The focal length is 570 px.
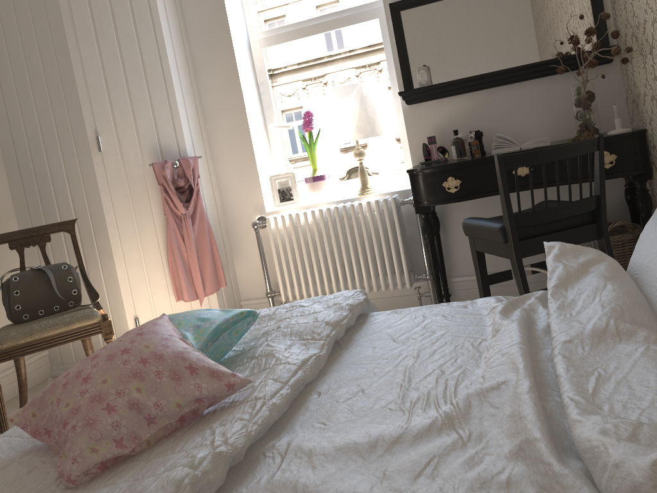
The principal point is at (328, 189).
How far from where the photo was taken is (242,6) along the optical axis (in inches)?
145

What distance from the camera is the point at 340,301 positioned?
1.64 meters

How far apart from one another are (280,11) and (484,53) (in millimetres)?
1368

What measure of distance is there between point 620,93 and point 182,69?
243 cm

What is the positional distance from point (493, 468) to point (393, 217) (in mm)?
2450

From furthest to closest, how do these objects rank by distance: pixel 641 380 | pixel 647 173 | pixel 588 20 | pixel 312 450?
pixel 588 20, pixel 647 173, pixel 312 450, pixel 641 380

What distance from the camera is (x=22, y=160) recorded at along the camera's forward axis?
3221 mm

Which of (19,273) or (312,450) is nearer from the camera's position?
(312,450)

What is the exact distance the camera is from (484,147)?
3.10 m

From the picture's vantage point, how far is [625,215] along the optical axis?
9.63 ft

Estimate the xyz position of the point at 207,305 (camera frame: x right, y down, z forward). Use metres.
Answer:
(-0.71, 0.69, 3.34)

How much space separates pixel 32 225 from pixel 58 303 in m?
0.84

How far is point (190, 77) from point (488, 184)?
1914 millimetres

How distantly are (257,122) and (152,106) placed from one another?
2.22 ft

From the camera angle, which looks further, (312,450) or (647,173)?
(647,173)

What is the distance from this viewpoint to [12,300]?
252 centimetres

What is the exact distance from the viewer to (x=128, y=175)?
10.4 feet

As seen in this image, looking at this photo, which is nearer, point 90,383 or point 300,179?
point 90,383

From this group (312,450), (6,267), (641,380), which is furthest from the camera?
(6,267)

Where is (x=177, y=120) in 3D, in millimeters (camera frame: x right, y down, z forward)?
(-880, -402, 3297)

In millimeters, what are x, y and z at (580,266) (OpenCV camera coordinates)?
(616, 187, 1382)

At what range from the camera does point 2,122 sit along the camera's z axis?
3.23m

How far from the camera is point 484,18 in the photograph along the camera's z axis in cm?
302
